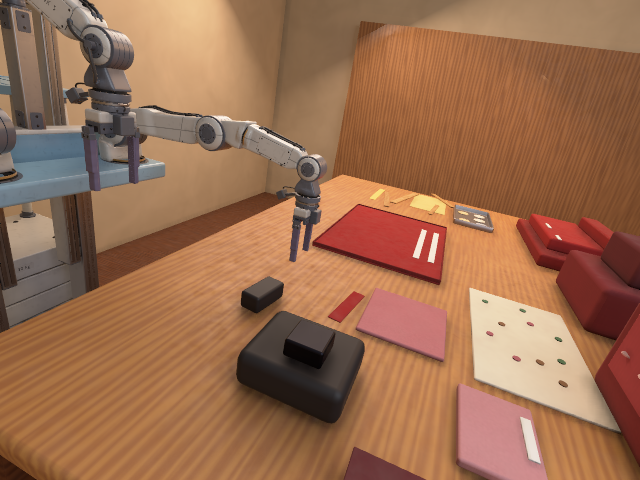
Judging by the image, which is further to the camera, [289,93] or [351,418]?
[289,93]

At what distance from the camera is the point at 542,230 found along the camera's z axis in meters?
1.782

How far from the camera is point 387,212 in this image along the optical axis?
1937mm

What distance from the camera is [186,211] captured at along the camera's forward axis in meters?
3.193

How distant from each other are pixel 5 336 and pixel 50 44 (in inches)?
30.63

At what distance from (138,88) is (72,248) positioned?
163.5 cm

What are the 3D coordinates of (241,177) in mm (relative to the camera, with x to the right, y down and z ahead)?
(-882, -702, 3905)

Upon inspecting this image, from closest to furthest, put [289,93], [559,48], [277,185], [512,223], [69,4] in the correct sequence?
[69,4], [512,223], [559,48], [289,93], [277,185]

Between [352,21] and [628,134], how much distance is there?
2.725 metres

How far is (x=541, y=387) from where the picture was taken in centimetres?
82.1

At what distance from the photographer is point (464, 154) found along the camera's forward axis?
3461mm

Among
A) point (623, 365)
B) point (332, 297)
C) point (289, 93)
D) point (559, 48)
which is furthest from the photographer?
point (289, 93)

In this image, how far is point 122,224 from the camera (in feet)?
8.411

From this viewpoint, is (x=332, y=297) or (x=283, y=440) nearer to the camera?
(x=283, y=440)

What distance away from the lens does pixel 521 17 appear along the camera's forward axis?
307.5 cm

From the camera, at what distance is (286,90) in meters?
4.024

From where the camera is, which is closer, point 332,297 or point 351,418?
point 351,418

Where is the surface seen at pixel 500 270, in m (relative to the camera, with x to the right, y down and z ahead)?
(0.764, 0.129, 1.473)

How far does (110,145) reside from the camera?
3.388 feet

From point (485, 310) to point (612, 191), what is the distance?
298.1cm

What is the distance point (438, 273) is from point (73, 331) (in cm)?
112.0

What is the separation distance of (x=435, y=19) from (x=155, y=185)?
297.2cm

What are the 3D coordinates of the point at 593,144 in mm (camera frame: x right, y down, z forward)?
(2416, -844, 3072)
